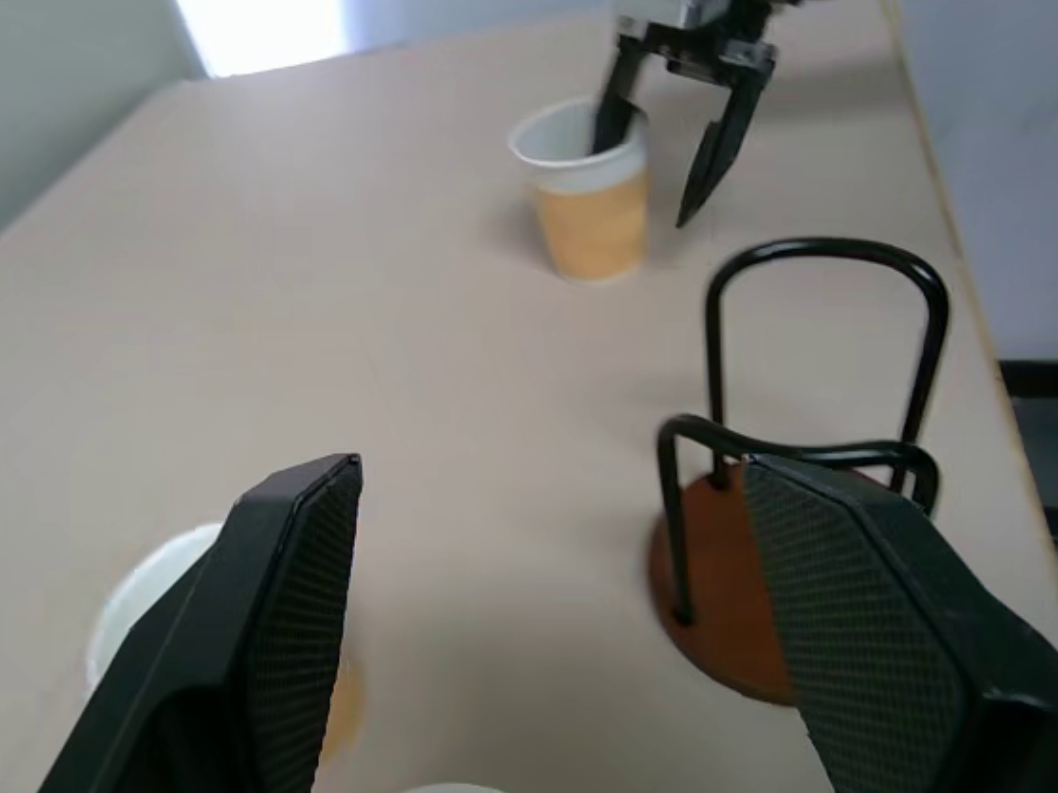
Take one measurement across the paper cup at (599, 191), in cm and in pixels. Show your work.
Physical size ~ 10.0 cm
Edge pixels: (567, 103), (629, 271)
Apparent size = sqrt((629 - 567)**2 + (271 - 103)**2) = 179 px
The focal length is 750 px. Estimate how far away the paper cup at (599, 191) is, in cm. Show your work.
Depth = focal length * physical size / apparent size = 750 * 10.0 / 179 = 41.9 cm
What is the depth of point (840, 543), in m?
0.078
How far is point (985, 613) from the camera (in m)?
0.064
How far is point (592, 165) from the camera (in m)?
0.366
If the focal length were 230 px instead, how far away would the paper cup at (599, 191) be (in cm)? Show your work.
Depth = focal length * physical size / apparent size = 230 * 10.0 / 179 = 12.8 cm
